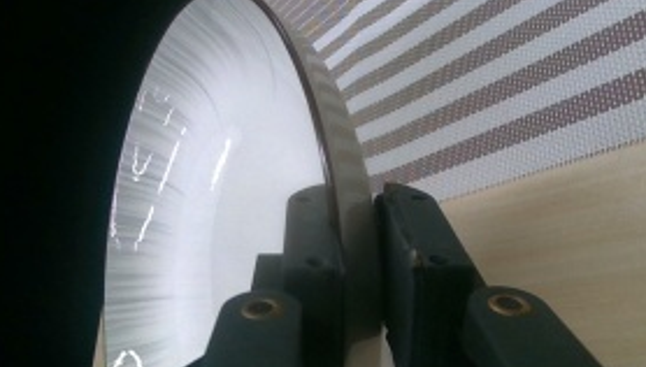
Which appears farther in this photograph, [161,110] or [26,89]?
[26,89]

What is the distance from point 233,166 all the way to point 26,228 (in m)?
1.390

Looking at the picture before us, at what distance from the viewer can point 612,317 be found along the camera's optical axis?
0.173 meters

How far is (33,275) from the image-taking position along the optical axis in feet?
4.440

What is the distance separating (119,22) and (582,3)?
147.2 centimetres

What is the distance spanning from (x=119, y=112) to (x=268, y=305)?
154.9 cm

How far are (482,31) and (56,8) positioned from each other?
145.8 centimetres

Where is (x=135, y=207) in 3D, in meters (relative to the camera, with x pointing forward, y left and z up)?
(0.232, 0.087, -0.011)

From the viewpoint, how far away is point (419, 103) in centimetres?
27.1

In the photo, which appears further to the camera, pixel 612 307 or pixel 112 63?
pixel 112 63

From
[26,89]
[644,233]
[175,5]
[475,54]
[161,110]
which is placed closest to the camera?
[644,233]

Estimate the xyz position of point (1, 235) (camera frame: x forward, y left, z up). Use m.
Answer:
(1.312, 0.855, -0.139)

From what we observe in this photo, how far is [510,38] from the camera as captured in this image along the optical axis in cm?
23.4

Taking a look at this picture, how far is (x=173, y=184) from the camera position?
0.222m

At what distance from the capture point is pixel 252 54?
6.85 inches

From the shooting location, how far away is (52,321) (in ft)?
4.530

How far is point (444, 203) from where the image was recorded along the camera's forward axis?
0.793ft

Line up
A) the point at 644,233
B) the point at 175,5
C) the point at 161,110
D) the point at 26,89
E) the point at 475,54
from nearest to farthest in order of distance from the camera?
the point at 644,233 → the point at 161,110 → the point at 475,54 → the point at 26,89 → the point at 175,5

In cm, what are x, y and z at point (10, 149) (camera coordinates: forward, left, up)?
(133.5, 84.3, 9.1)

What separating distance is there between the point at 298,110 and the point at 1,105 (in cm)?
145.1

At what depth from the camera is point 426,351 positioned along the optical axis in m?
0.076
